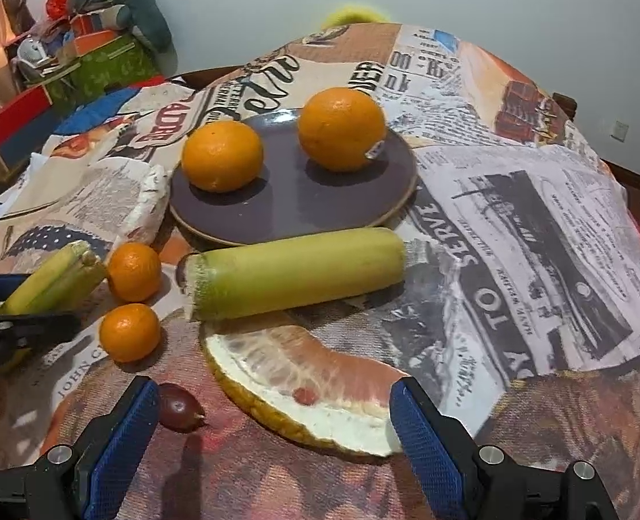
Query: Compare the surface at 475,208 with the surface at 354,28: which one is closer to the camera?
Result: surface at 475,208
Query: Along the viewing direction, how far away is the surface at 256,335, in cm? Number only.
Result: 16.1
Query: Which one is deeper in the image, the surface at 261,405 or the surface at 557,313?
Result: surface at 557,313
Query: How far into the scene is the surface at 11,264, counting from the camera, in cm? Number only.
Result: 22.9
Query: Depth of the surface at 210,151 from the viewer, in cm? Number only.
Result: 24.1
